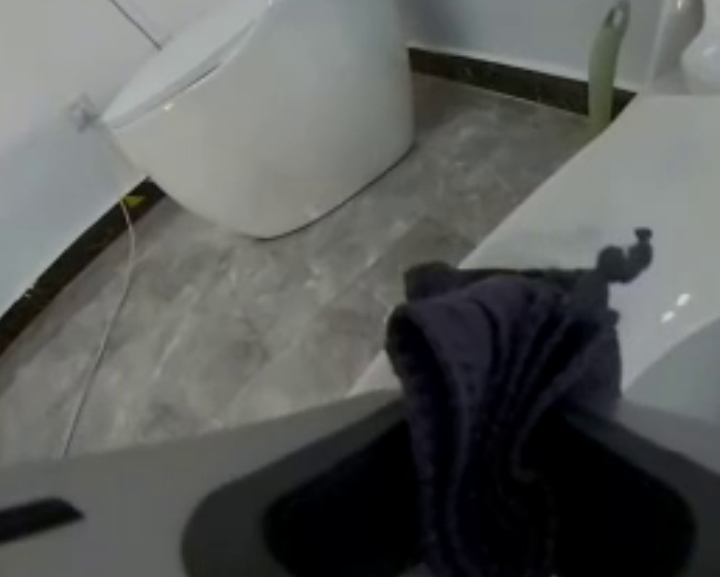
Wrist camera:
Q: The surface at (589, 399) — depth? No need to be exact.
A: about 9 centimetres
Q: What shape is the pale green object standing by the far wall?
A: Tall, narrow and upright
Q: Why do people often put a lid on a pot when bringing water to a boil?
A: A lid traps heat and steam, so the water boils sooner and uses less energy.
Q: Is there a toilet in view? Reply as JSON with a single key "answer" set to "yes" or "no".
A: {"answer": "yes"}
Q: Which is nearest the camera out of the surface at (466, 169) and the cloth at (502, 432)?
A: the cloth at (502, 432)
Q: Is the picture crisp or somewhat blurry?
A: The picture is somewhat blurry, with soft edges and little fine detail.
